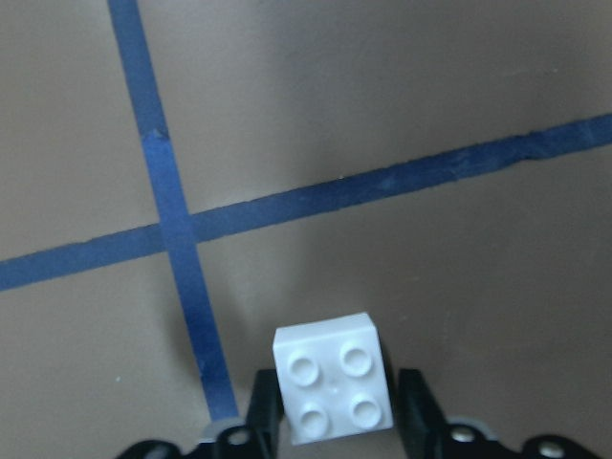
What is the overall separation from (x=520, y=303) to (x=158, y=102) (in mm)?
148

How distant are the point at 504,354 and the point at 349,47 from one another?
0.123m

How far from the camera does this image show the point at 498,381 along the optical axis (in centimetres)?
16.1

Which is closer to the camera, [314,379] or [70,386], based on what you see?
[314,379]

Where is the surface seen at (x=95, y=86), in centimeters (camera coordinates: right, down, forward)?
(-7.7, -5.1, 15.8)

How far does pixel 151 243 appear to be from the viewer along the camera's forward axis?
16.1 cm

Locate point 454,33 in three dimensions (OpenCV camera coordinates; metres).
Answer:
(0.050, -0.068, 0.154)

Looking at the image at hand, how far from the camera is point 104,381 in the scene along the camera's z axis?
16.5 cm

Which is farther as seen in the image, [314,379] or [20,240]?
[20,240]

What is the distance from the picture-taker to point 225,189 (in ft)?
0.520

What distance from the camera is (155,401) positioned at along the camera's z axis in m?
0.165

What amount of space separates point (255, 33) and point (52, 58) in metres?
0.074

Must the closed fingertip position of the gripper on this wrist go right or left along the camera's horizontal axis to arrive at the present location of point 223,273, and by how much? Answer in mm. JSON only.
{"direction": "left", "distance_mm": 44}

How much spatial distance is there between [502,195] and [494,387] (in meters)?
0.070

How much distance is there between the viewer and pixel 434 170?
0.512 ft

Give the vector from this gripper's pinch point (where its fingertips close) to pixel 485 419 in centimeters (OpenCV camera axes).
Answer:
(5.3, 1.2, 0.2)

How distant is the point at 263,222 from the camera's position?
0.519 feet

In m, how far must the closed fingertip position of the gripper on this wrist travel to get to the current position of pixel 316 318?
0.027

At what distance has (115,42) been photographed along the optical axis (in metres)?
0.157

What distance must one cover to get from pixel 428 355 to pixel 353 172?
0.072 m

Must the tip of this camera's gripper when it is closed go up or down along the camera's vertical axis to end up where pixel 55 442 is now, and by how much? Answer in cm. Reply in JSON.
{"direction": "down", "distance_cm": 2.2}

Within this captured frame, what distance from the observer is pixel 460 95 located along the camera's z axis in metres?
0.155

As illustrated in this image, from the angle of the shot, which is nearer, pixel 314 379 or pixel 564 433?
pixel 314 379

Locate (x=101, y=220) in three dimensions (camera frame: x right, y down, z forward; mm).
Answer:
(-76, -3, 161)

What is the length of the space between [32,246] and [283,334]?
97 millimetres
